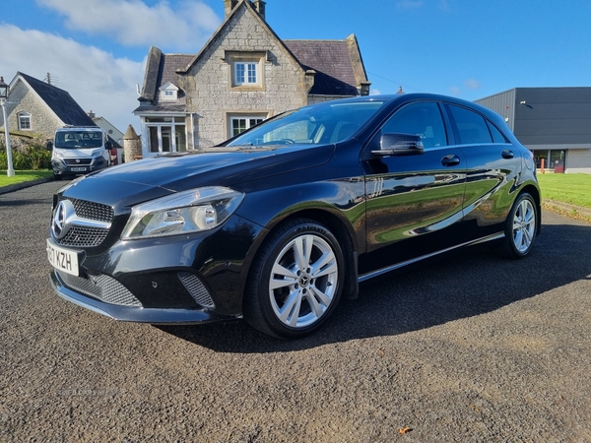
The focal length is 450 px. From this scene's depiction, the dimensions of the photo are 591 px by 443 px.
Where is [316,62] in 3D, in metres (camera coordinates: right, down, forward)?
(1.21, -9.12, 25.95)

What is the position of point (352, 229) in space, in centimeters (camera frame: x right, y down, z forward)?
(37, 6, 300)

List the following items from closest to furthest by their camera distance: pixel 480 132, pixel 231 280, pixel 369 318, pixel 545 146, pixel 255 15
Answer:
pixel 231 280 → pixel 369 318 → pixel 480 132 → pixel 255 15 → pixel 545 146

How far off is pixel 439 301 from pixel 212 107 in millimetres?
21185

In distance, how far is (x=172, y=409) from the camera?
2.05 m

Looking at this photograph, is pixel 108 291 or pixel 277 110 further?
pixel 277 110

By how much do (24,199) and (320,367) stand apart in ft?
33.7

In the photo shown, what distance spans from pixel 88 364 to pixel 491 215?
3.60 meters

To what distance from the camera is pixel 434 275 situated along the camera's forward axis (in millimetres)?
4203

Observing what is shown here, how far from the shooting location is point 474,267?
451 centimetres

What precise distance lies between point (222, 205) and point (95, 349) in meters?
1.14

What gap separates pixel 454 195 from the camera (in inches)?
149

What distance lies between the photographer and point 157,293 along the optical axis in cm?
238

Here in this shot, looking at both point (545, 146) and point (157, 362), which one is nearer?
point (157, 362)

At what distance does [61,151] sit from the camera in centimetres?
1788

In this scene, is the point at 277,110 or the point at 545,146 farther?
the point at 545,146

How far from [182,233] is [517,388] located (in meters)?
1.85

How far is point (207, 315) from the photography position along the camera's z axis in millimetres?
2428

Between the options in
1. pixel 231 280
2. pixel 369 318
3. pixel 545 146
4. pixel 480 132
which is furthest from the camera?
pixel 545 146

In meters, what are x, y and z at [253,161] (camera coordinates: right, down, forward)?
(-0.25, -0.36, 2.73)

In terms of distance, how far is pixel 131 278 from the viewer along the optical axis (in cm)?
236

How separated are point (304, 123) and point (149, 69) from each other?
23.8 metres

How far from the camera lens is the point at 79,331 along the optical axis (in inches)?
114
